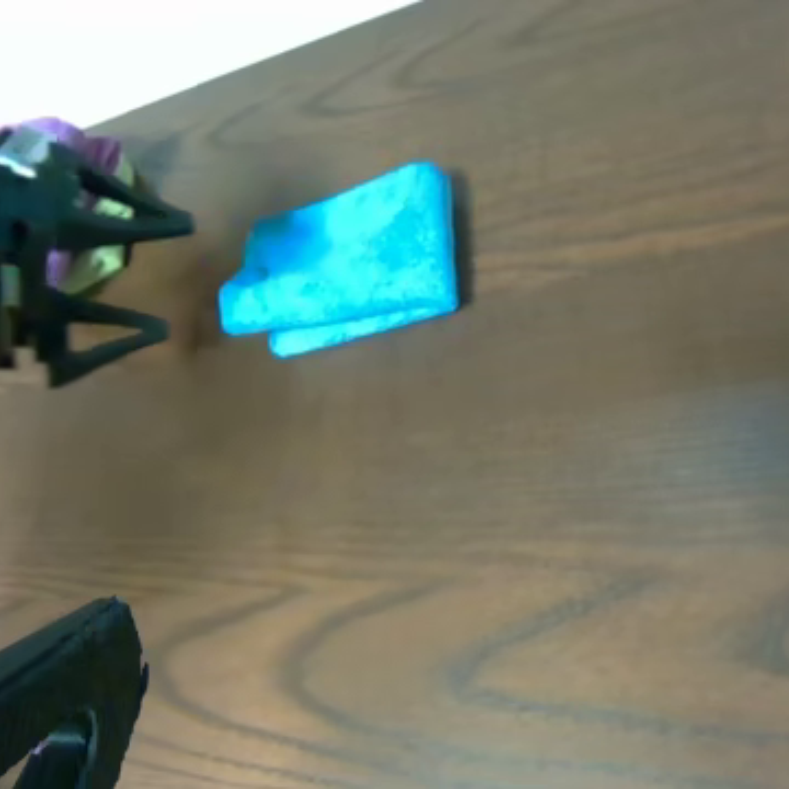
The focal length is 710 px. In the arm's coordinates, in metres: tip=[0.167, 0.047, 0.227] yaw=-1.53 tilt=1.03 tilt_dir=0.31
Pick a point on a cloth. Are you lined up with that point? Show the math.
Cloth: pixel (349, 275)
Where the gripper would land if lowered vertically: (708, 764)
Error right in the image ≈ -0.168 m
Error up in the image ≈ 0.270 m
Image right, in the arm's axes = (cos(yaw), sin(yaw)) = (cos(-1.53), sin(-1.53)) = (0.041, -0.999)
Image up, in the arm's axes = (-sin(yaw), cos(yaw)) = (0.999, 0.041)
Move = error right × image right + error up × image up = -0.168 × (0.041, -0.999) + 0.270 × (0.999, 0.041) = (0.263, 0.179) m
Goal = tip + move = (0.167, 0.047) + (0.263, 0.179) = (0.430, 0.226) m
Length of the move = √(0.263² + 0.179²) = 0.318 m
Lined up (within 0.02 m)? 0.318 ≥ 0.02, so no
